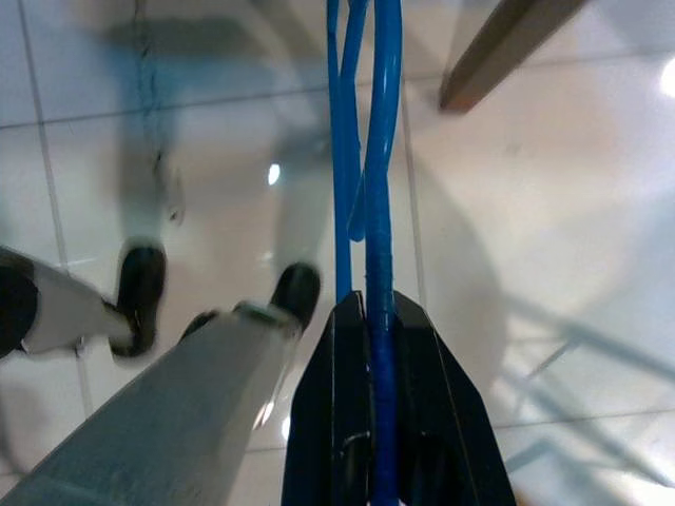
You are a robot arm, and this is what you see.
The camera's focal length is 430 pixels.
### Nearer to camera: the spot at pixel (x=448, y=70), or the spot at pixel (x=396, y=327)?
spot at pixel (x=396, y=327)

### Could you estimate how far the spot at pixel (x=197, y=115) is from the camera? Use inches.
26.2

### camera to the spot at pixel (x=513, y=202) distance pls
Use inches.
25.9

